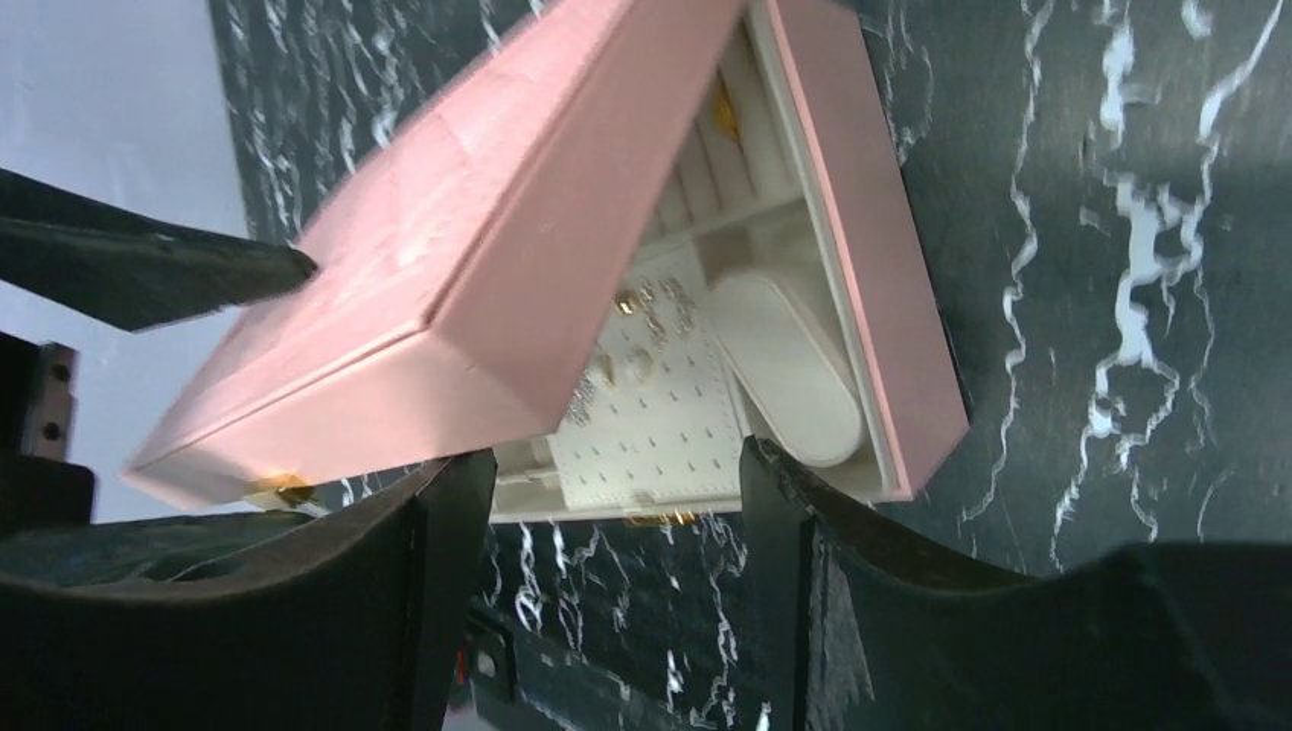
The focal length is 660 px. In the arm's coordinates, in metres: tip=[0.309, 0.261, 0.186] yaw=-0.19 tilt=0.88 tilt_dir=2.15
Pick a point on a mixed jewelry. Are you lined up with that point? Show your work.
Mixed jewelry: at (646, 323)
Going straight down, the gripper lands at: (794, 366)
Error right in the picture ≈ -0.068 m
Error up in the picture ≈ 0.004 m
Picture right, in the arm's axes = (cos(yaw), sin(yaw)) = (cos(-0.19), sin(-0.19)) = (0.982, -0.189)
Picture up, in the arm's axes = (-sin(yaw), cos(yaw)) = (0.189, 0.982)
Move = error right × picture right + error up × picture up = -0.068 × (0.982, -0.189) + 0.004 × (0.189, 0.982) = (-0.066, 0.017) m
New position = tip + move = (0.309, 0.261) + (-0.066, 0.017) = (0.243, 0.278) m
Distance to move = √((-0.066)² + 0.017²) = 0.068 m
Lined up (within 0.02 m)? 0.068 ≥ 0.02, so no
